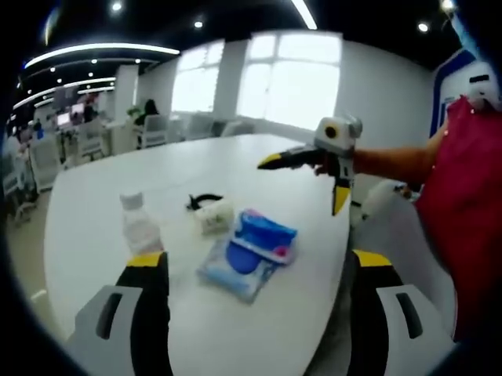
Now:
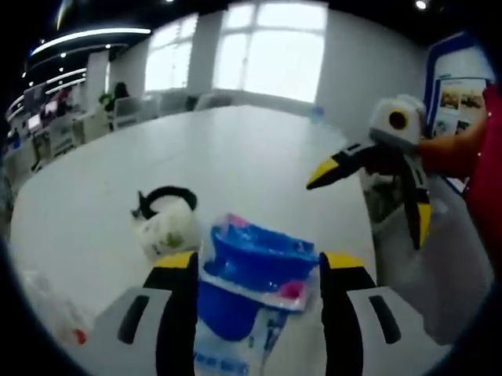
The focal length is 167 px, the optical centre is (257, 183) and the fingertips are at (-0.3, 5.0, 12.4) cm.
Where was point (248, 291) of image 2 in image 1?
[256, 249]
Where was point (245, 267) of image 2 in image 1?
[256, 235]
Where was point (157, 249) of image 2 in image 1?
[209, 222]
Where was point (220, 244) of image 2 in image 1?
[244, 222]
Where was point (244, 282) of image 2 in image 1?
[255, 243]
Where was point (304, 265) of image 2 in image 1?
[288, 236]
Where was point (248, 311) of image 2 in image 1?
[255, 259]
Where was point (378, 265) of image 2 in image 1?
[348, 243]
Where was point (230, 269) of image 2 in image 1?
[248, 235]
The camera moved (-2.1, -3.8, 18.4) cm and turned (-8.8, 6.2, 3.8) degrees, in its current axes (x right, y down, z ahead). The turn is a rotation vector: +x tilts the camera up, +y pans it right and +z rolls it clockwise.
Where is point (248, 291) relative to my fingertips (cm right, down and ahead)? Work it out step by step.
Match in image 1: (256, 249)
Lens distortion: too large to triangulate
Depth: about 16.1 cm
Right of the camera: about -1.1 cm
Down from the camera: about 12.3 cm
From the fingertips = (right, down, depth) - fingertips = (-1.1, 12.3, 16.1) - (-0.3, 5.0, 12.4) = (-0.8, 7.3, 3.7) cm
Would the fingertips close on that exact spot? no
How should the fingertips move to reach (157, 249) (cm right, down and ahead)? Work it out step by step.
Match in image 1: (209, 222)
Lens distortion: too large to triangulate
Depth: about 16.3 cm
Right of the camera: about -12.1 cm
Down from the camera: about 8.0 cm
From the fingertips = (right, down, depth) - fingertips = (-12.1, 8.0, 16.3) - (-0.3, 5.0, 12.4) = (-11.8, 3.0, 3.9) cm
Would the fingertips close on that exact spot? no
